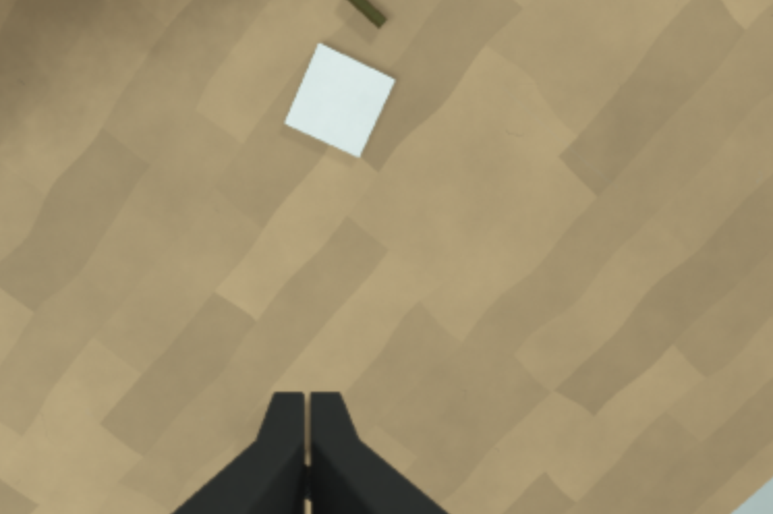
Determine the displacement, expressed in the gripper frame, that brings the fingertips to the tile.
right 20 mm, up 64 mm, forward 270 mm
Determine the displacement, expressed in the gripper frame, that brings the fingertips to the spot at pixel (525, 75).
right 130 mm, up 78 mm, forward 276 mm
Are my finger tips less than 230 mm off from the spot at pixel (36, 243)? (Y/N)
N
